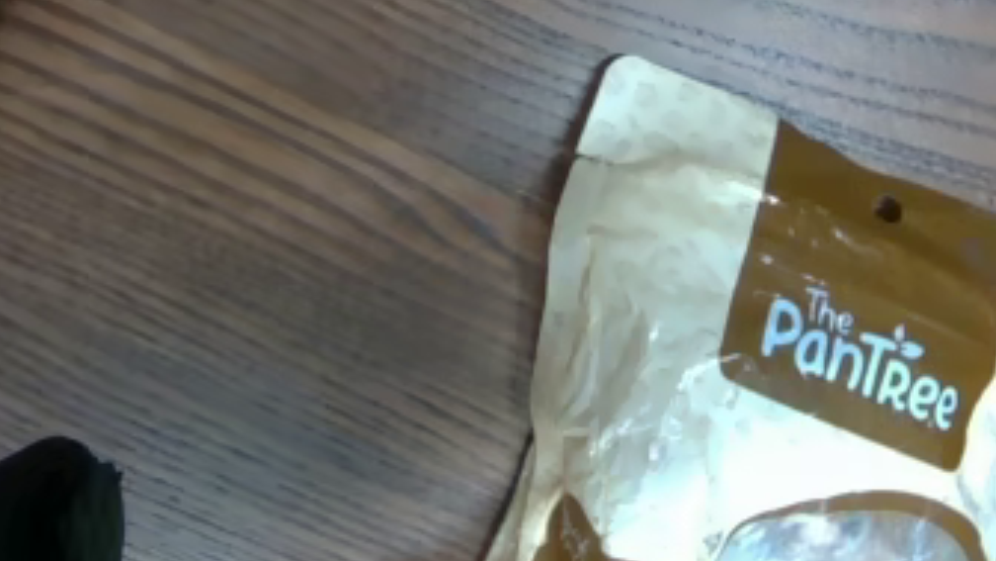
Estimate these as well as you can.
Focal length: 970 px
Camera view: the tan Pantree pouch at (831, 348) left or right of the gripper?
right
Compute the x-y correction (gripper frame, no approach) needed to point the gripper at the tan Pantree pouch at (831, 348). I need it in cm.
6cm right, 6cm down
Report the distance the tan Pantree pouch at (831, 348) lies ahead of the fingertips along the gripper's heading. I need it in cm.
10cm
